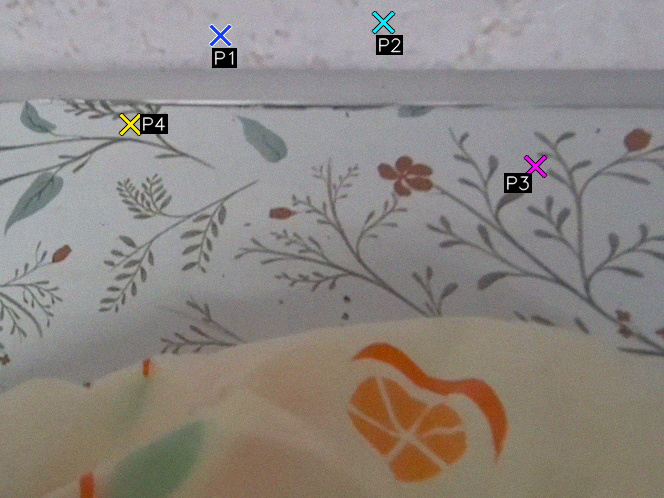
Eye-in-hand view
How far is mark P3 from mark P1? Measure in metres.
0.150
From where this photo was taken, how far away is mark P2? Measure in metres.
0.306
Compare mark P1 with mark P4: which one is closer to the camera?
mark P4
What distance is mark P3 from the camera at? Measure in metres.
0.262
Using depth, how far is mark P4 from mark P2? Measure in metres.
0.125
